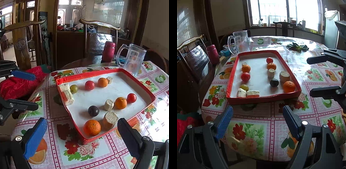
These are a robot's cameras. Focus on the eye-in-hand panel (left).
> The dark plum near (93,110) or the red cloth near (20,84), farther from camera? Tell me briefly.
The red cloth, by depth.
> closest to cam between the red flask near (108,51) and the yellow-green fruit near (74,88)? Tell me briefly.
The yellow-green fruit, by the look of it.
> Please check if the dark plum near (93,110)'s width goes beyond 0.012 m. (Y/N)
Y
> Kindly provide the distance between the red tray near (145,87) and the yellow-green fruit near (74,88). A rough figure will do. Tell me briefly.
Roughly 0.27 m in a straight line.
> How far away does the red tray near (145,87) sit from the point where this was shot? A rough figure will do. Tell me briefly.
About 0.31 m from the camera.
